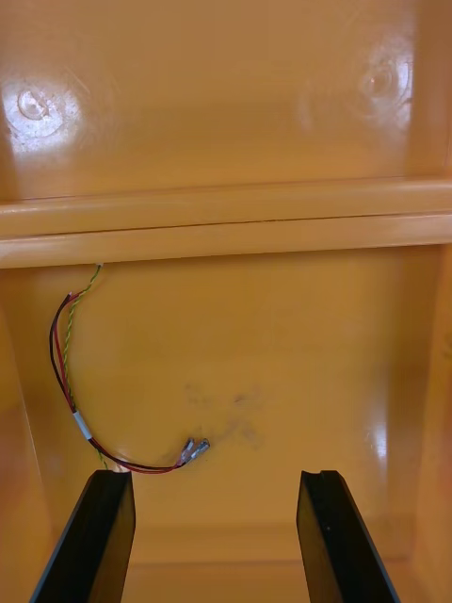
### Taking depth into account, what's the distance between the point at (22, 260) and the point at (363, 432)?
It's about 25.9 centimetres.

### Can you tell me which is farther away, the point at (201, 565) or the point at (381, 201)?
The farther one is the point at (201, 565).

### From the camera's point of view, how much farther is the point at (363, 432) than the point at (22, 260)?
By about 9.6 centimetres.

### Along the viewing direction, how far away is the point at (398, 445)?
It's 28.3 centimetres away.

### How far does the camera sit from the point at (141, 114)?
The depth is 22.6 centimetres.

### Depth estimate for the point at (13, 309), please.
It's about 25.9 centimetres away.

